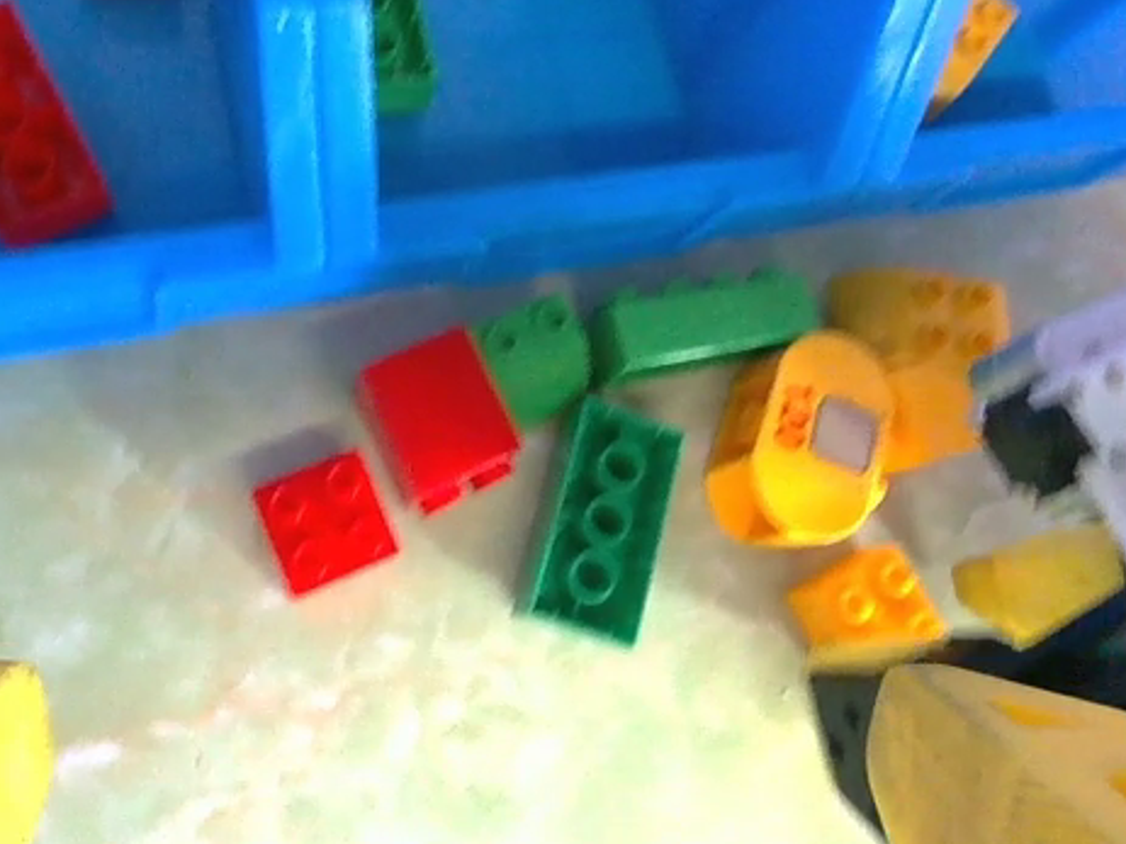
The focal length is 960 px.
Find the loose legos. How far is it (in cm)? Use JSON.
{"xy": [601, 516], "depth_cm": 27.2}
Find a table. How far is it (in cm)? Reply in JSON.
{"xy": [132, 672], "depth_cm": 25.5}
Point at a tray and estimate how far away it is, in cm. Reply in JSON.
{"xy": [307, 88], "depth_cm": 20.2}
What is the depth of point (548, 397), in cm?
27.8
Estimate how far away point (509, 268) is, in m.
0.273
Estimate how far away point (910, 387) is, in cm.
28.6
